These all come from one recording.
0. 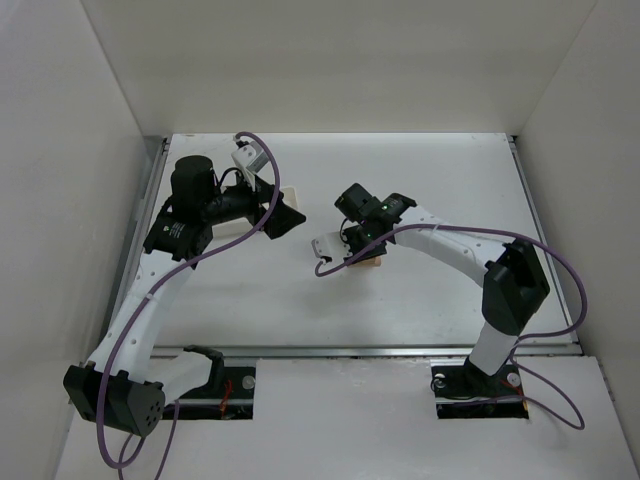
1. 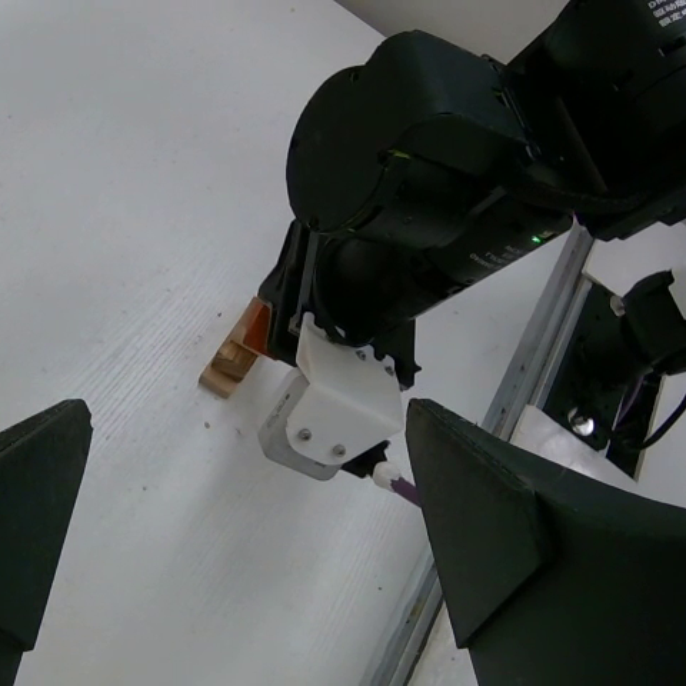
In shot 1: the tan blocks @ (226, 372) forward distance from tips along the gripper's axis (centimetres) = 19.4
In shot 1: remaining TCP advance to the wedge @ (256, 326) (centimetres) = 18.1
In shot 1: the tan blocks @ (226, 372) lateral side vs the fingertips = left
